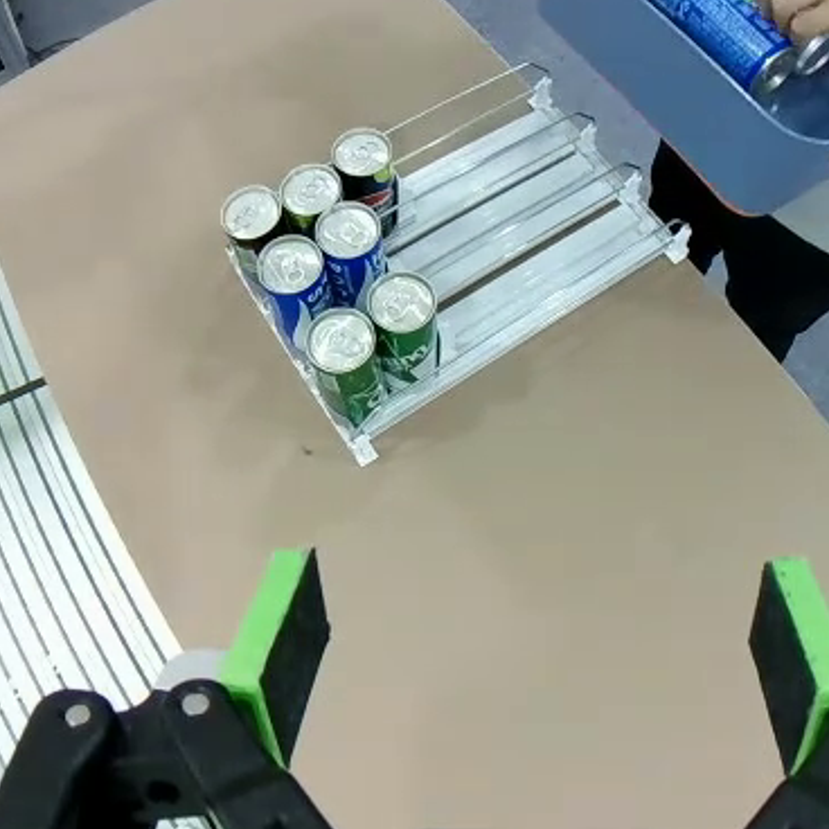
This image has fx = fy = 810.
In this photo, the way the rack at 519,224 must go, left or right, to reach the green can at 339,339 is left.
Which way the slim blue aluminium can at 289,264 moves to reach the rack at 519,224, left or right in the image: right.
